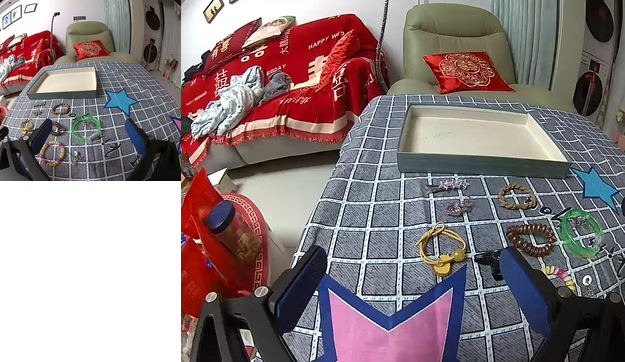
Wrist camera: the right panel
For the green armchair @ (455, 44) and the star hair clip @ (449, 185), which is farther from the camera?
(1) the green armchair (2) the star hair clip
(1)
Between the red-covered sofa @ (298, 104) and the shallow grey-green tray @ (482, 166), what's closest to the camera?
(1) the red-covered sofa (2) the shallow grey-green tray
(2)
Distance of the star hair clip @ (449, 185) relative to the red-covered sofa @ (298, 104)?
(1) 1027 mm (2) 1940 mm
(1)
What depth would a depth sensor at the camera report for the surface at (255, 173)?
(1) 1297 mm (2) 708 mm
(1)
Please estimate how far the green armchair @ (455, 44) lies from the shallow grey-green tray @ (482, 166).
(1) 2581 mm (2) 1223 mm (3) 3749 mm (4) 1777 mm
(2)
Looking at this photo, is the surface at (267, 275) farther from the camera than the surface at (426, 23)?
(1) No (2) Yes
(1)
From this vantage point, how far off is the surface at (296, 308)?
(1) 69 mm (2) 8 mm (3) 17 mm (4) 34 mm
(1)
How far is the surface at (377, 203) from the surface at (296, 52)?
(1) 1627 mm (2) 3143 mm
(1)
